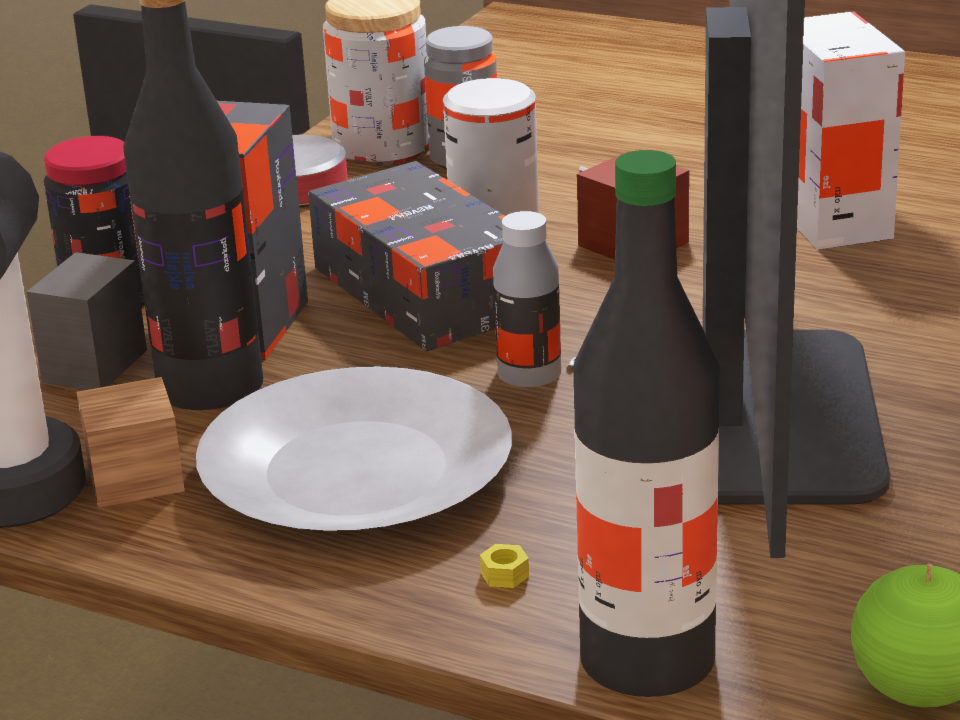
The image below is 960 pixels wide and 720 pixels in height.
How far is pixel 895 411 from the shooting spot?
4.458 feet

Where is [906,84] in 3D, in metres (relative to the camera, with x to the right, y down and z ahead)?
(0.400, -0.258, 1.885)

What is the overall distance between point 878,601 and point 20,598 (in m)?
1.85

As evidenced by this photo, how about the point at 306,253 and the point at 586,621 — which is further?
the point at 306,253

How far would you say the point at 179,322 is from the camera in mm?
1369

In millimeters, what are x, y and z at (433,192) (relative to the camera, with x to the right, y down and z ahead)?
(-36, -129, 1547)

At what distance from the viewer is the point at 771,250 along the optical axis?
41.44 inches

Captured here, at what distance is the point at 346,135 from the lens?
176.1 centimetres

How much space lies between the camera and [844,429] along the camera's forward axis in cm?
132.2

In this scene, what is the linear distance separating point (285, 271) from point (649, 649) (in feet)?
1.69

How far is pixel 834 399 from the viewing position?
1.36 meters

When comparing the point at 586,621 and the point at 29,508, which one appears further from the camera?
the point at 29,508

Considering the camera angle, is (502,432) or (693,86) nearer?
(502,432)

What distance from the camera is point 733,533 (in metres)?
1.24

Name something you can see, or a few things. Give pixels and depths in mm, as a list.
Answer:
- nut (504, 565): 1195 mm
- plate (353, 448): 1339 mm

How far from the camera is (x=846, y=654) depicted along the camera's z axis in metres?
1.13

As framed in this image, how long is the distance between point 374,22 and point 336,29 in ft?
0.13

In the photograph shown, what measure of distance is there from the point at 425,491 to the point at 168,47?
33.1 cm
